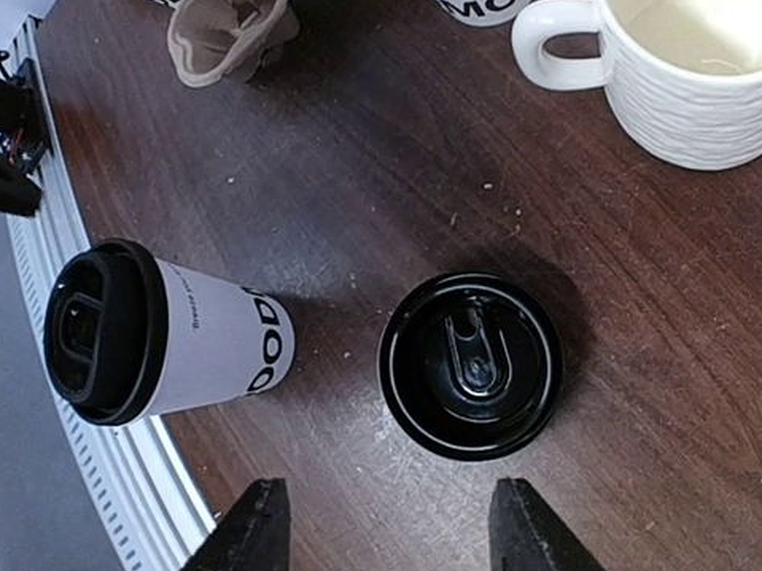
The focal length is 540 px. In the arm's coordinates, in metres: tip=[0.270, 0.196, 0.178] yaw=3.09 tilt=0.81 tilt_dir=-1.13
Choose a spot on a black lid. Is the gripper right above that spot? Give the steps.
Black lid: pixel (470, 350)
Spot straight below the gripper: (541, 425)
Gap right in the image ≈ -0.036 m
Gap up in the image ≈ 0.036 m
Image right, in the arm's axes = (cos(yaw), sin(yaw)) = (cos(3.09), sin(3.09)) = (-0.999, 0.052)
Image up, in the arm's axes = (-sin(yaw), cos(yaw)) = (-0.052, -0.999)
Move = gap right · image right + gap up · image up = -0.036 · (-0.999, 0.052) + 0.036 · (-0.052, -0.999) = (0.034, -0.038) m
New position = tip + move = (0.270, 0.196) + (0.034, -0.038) = (0.304, 0.158) m
Distance to move = √(0.034² + (-0.038)²) = 0.051 m
Lined up (within 0.02 m)? 0.051 ≥ 0.02, so no
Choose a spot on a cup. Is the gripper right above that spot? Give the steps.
Cup: pixel (707, 10)
Spot straight below the gripper: (541, 425)
Gap right in the image ≈ 0.108 m
Gap up in the image ≈ 0.184 m
Image right, in the arm's axes = (cos(yaw), sin(yaw)) = (cos(3.09), sin(3.09)) = (-0.999, 0.052)
Image up, in the arm's axes = (-sin(yaw), cos(yaw)) = (-0.052, -0.999)
Move = gap right · image right + gap up · image up = 0.108 · (-0.999, 0.052) + 0.184 · (-0.052, -0.999) = (-0.117, -0.178) m
New position = tip + move = (0.270, 0.196) + (-0.117, -0.178) = (0.153, 0.018) m
Distance to move = √((-0.117)² + (-0.178)²) = 0.213 m
Lined up (within 0.02 m)? 0.213 ≥ 0.02, so no
